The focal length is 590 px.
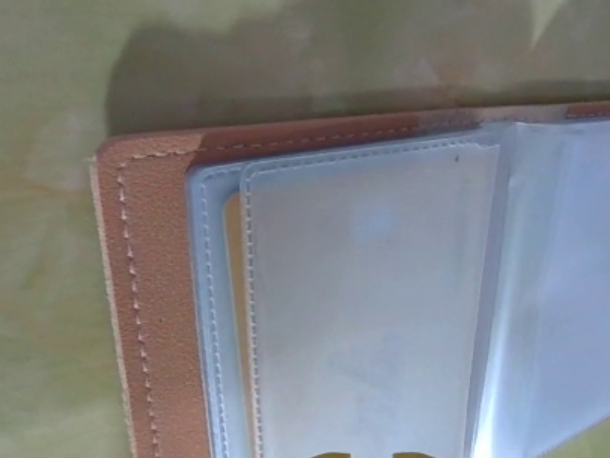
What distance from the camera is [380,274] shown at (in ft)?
0.35

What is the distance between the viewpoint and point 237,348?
0.332 feet

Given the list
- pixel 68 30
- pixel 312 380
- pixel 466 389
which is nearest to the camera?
pixel 68 30

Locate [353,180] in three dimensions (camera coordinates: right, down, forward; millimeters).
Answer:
(8, -8, 99)

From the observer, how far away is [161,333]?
100 mm

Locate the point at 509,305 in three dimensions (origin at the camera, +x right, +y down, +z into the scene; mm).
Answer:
(47, 18, 132)

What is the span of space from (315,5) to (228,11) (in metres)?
0.01

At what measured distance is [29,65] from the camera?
84 millimetres

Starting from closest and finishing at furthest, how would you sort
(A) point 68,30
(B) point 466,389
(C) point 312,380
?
(A) point 68,30
(C) point 312,380
(B) point 466,389

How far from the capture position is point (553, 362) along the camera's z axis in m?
0.15

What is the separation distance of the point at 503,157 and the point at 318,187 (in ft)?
0.14

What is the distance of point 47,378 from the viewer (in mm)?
98

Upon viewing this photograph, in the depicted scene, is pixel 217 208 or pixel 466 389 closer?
pixel 217 208

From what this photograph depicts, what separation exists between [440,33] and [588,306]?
8.1 centimetres

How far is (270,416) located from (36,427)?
0.126ft

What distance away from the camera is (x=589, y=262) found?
0.458ft

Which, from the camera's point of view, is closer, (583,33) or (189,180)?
(189,180)

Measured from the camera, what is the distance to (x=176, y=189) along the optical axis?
0.313 feet

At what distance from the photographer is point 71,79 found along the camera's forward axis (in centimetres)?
8.7

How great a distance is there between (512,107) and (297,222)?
6.1cm

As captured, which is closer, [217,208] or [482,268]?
[217,208]

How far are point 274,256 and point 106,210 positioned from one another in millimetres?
26

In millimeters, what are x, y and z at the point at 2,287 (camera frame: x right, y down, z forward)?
(-44, 9, 91)
